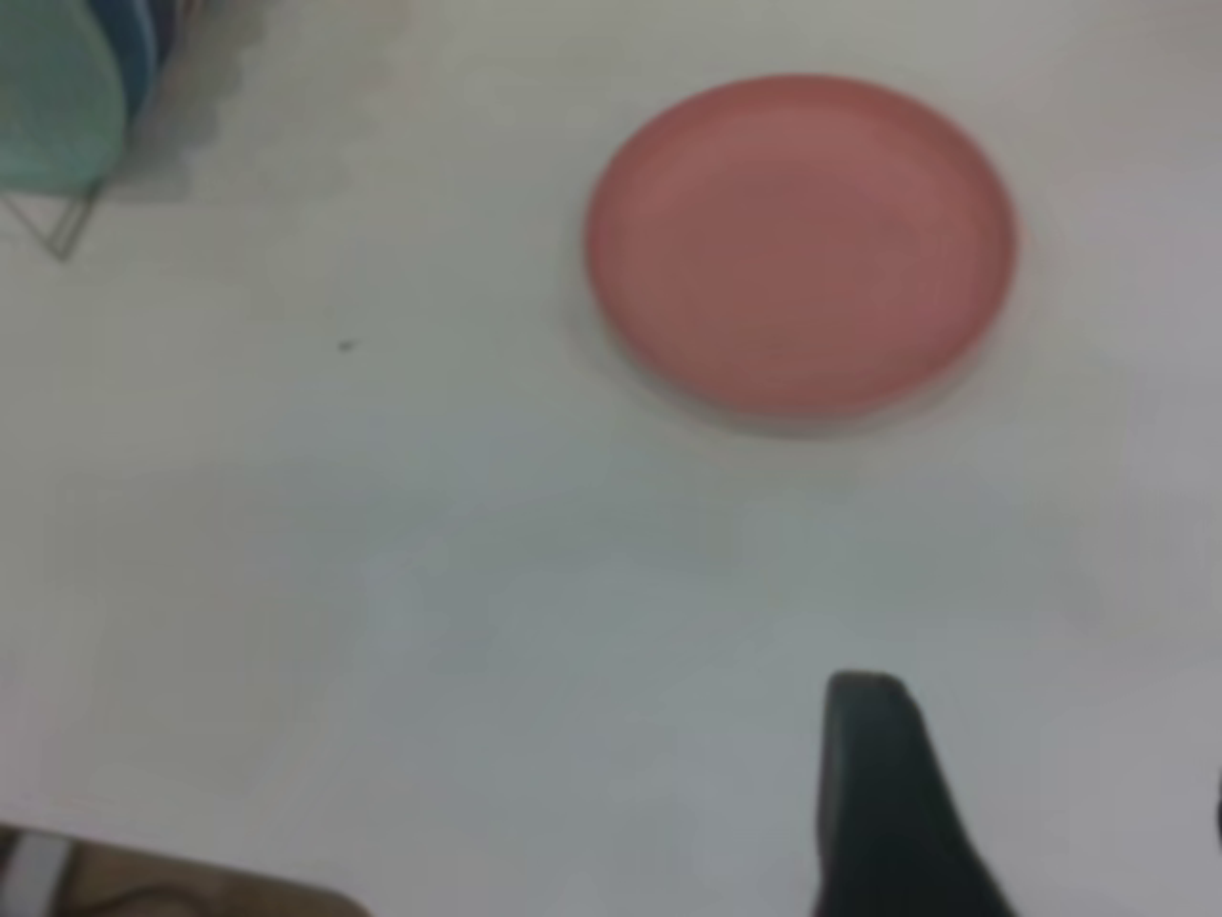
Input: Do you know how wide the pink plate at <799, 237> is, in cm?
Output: For the pink plate at <799, 237>, the width is 20 centimeters.
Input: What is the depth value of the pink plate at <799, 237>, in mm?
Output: The camera is separated from the pink plate at <799, 237> by 565 millimeters.
